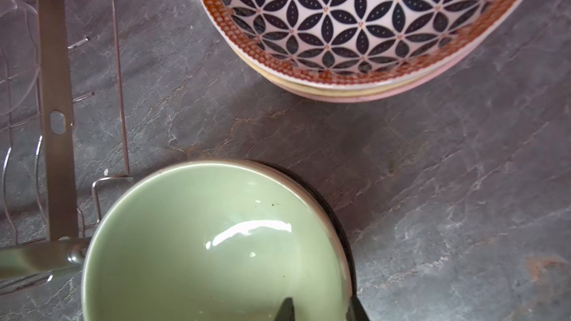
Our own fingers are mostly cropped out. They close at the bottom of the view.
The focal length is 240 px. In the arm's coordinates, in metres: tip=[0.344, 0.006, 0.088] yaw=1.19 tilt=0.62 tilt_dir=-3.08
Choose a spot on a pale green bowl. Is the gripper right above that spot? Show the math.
Pale green bowl: at (216, 239)
Spot straight below the gripper: (346, 263)
Gap right in the image ≈ -0.070 m
Gap up in the image ≈ 0.019 m
Image right, in the arm's axes = (cos(yaw), sin(yaw)) = (cos(1.19), sin(1.19)) = (0.372, 0.928)
Image up, in the arm's axes = (-sin(yaw), cos(yaw)) = (-0.928, 0.372)
Move = gap right × image right + gap up × image up = -0.070 × (0.372, 0.928) + 0.019 × (-0.928, 0.372) = (-0.044, -0.058) m
Goal = tip + move = (0.344, 0.006) + (-0.044, -0.058) = (0.300, -0.052) m
Distance to move = √((-0.044)² + (-0.058)²) = 0.073 m
Lined up (within 0.02 m)? 0.073 ≥ 0.02, so no
